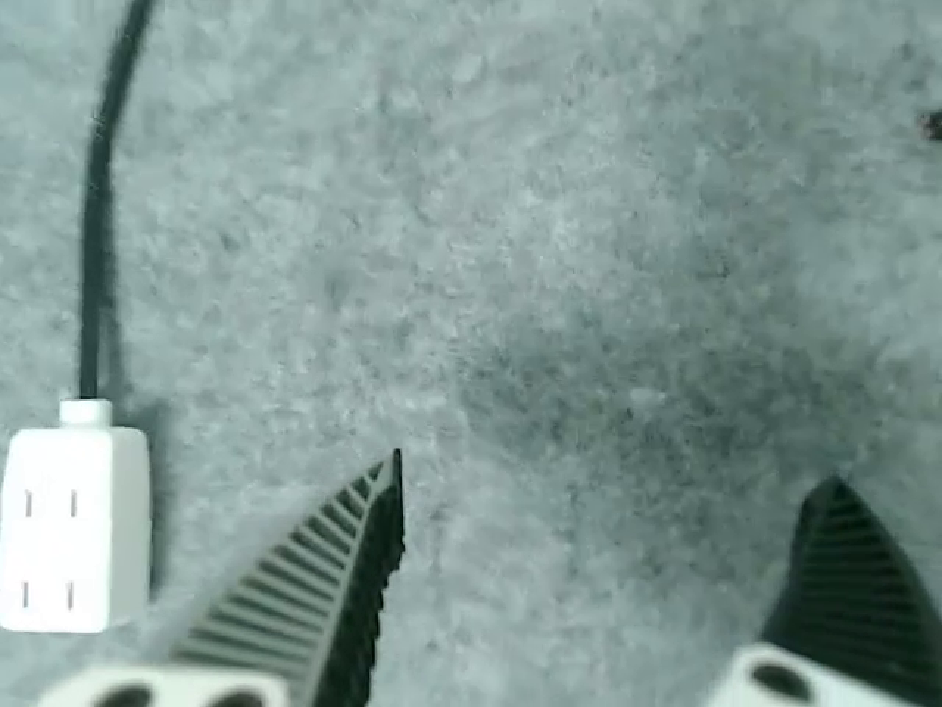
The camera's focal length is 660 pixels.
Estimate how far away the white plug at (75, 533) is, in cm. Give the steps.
True span ≈ 5.7 cm
Edge pixels: (75, 401), (75, 632)
Apparent span = 632 - 401 = 231 px
Depth = focal length × true span / apparent span = 660 × 5.7 / 231 = 16.3 cm
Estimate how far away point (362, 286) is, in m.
0.180
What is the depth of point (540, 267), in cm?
17.6
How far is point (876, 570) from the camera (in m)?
0.090
